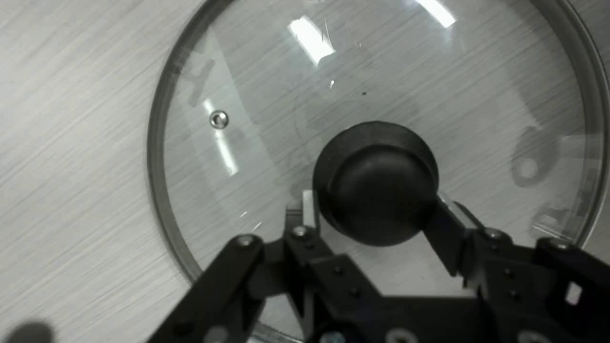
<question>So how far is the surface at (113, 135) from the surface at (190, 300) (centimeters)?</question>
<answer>Looks like 15.7 cm.</answer>
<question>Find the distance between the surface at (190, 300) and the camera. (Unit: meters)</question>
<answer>0.091 m.</answer>
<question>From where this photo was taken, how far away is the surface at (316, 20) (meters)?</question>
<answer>Close to 0.188 m.</answer>
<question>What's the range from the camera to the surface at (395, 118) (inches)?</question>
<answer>7.8 in.</answer>
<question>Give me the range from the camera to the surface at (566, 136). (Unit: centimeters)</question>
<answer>Around 19.4 cm.</answer>
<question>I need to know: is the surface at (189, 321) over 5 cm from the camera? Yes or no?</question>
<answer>Yes.</answer>
